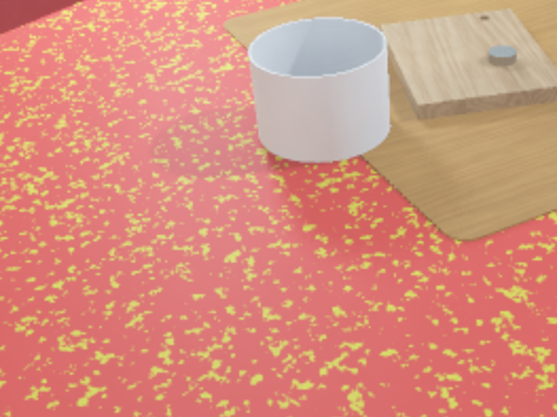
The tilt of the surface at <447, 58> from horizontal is 0 deg.
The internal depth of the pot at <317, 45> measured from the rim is 6.5 cm.
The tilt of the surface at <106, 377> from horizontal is 0 deg.
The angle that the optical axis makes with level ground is 34 deg.
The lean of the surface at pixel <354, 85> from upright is 0 deg.
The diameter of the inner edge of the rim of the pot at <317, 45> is 9.8 cm.
